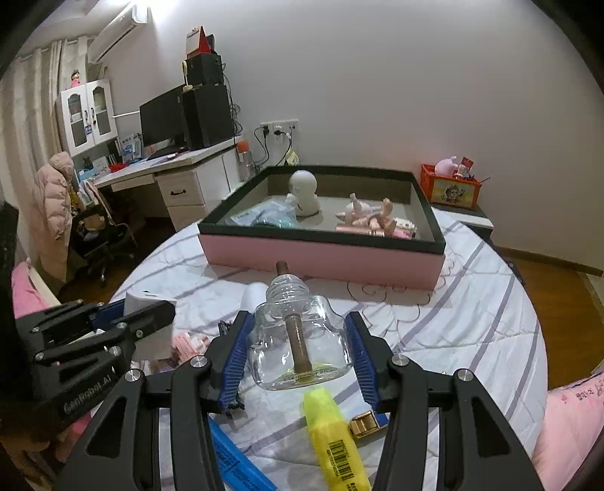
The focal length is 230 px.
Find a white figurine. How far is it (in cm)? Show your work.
Position in the image: (302, 198)
Endpoints: (298, 170), (304, 216)
Size in pixels = √((304 - 298)² + (216 - 170)²) = 46 px
Actual size ≈ 7.1 cm
Depth = focal length × actual size / size in pixels = 230 × 7.1 / 46 = 35.5 cm
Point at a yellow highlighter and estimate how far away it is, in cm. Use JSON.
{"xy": [334, 445], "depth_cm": 10.9}
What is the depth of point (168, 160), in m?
1.041
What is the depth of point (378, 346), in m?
0.085
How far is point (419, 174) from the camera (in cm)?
118.1
